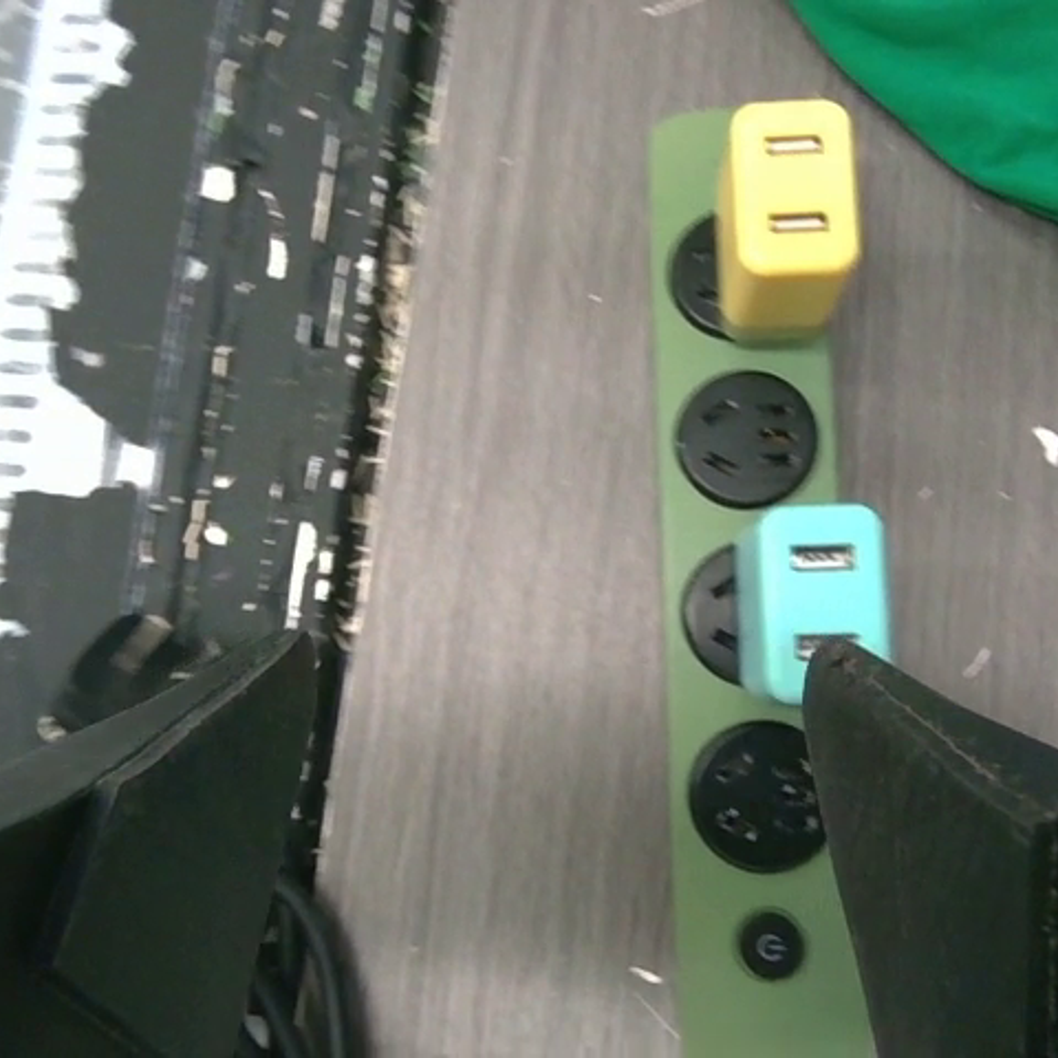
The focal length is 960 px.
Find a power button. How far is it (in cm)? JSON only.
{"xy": [765, 937], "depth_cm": 22.7}
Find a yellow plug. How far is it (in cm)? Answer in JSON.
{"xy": [785, 181], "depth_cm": 20.4}
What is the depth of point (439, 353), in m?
0.289
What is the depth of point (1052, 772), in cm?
8.9
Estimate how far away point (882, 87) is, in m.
0.272
